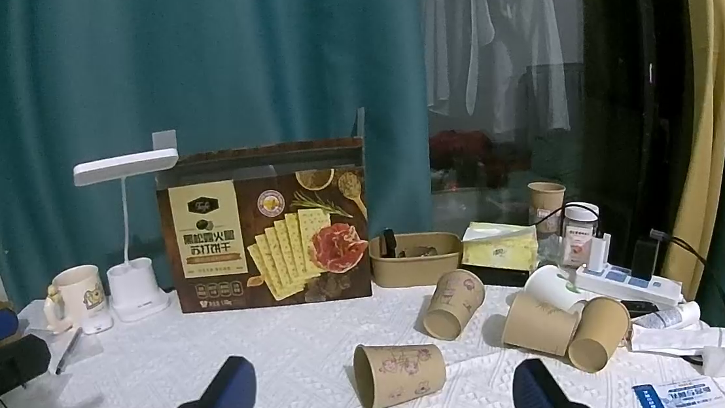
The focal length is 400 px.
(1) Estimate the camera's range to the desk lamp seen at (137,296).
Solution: 24.2 in
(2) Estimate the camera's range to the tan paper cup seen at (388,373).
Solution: 15.0 in
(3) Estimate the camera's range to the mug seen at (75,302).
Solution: 21.2 in
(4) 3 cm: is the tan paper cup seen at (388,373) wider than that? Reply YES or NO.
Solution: YES
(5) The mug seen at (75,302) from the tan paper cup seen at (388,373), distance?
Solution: 22.0 in
